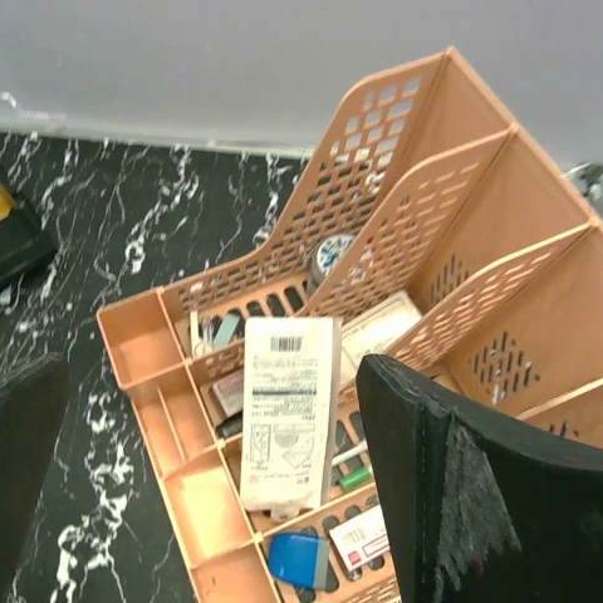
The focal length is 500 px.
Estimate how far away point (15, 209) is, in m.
0.574
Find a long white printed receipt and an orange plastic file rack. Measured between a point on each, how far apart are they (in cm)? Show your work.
Long white printed receipt: at (288, 410), depth ≈ 42.0 cm
Orange plastic file rack: at (390, 138), depth ≈ 41.3 cm
Offset across the image ≈ 24.4 cm
Depth offset = 42.0 - 41.3 = 0.7 cm
Straight-line distance = √(offset across the image² + depth offset²) = √(24.4² + 0.7²) = 24.4 cm
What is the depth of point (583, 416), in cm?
35.4
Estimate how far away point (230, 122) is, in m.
0.660
